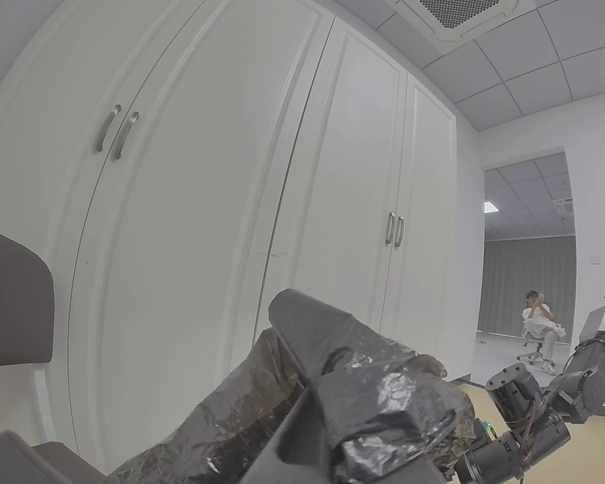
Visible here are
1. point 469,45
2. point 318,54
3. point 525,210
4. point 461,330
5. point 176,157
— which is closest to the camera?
point 176,157

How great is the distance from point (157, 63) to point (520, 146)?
9.853 feet

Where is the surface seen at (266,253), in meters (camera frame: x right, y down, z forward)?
(-0.084, 0.027, 0.575)

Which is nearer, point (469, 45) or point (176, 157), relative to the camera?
point (176, 157)

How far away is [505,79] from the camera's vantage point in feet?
4.95

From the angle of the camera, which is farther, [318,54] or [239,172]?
[318,54]

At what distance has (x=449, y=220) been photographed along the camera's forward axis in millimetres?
921

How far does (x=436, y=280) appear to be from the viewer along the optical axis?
2.837ft

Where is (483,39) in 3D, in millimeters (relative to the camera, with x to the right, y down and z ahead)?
(1379, -1677, 1261)

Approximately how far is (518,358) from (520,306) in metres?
2.10

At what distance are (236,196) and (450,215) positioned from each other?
2.854ft

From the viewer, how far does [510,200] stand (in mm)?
3377

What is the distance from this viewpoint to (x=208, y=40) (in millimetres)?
525

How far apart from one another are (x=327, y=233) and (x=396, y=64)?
82.4 centimetres

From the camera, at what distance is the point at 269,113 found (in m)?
0.60

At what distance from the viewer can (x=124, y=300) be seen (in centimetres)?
43.3

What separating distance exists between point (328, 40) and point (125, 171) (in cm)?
75.4

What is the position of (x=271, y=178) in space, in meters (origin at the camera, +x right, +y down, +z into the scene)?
(-0.077, -0.156, 0.591)

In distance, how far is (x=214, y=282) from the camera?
0.52m

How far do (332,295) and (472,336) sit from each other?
2292mm

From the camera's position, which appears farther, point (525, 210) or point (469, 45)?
point (525, 210)

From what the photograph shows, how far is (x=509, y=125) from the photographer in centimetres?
195.0

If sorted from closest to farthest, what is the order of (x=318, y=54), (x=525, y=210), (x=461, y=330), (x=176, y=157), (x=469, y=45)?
(x=176, y=157)
(x=318, y=54)
(x=469, y=45)
(x=461, y=330)
(x=525, y=210)
